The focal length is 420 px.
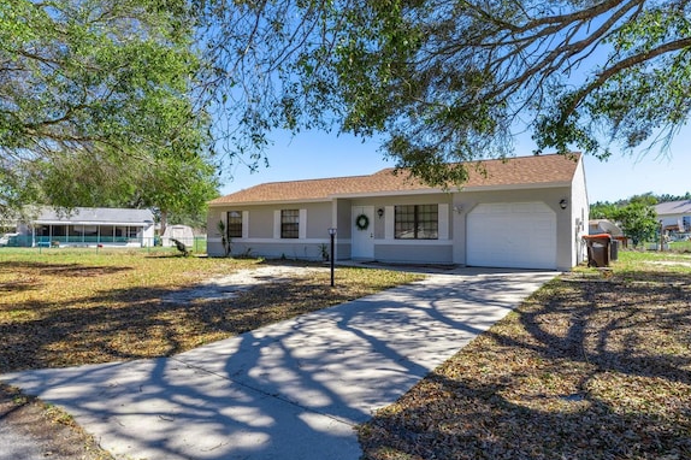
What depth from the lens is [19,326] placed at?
6.17 meters

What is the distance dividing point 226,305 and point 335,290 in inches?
100

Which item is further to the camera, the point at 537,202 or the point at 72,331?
the point at 537,202

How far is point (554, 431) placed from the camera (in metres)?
2.93

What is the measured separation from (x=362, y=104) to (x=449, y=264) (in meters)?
9.82

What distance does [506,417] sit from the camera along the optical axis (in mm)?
3154

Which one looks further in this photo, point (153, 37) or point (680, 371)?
point (153, 37)

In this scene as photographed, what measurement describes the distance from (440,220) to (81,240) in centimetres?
3663

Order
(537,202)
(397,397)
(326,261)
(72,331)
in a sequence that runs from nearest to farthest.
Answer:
(397,397), (72,331), (537,202), (326,261)

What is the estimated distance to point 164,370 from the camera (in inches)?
169

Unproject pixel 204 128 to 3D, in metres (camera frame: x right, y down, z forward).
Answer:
(-2.30, -1.65, 6.81)

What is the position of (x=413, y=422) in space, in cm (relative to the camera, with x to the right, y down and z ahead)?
(50, 141, 312)

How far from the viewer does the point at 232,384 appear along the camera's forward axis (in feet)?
12.8

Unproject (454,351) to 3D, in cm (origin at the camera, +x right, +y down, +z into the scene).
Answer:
(125, 139, 490)

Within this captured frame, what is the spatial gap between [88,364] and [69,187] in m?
10.5

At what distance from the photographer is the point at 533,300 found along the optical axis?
26.2ft

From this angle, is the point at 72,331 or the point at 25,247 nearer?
the point at 72,331

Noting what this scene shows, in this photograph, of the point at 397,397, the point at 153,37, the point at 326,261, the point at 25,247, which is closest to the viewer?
the point at 397,397

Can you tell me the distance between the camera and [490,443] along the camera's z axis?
2772mm

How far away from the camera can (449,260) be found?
14821mm

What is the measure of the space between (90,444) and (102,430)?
208 mm

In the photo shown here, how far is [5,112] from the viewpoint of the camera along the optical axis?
7.33 meters

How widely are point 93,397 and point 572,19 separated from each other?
8.01 meters
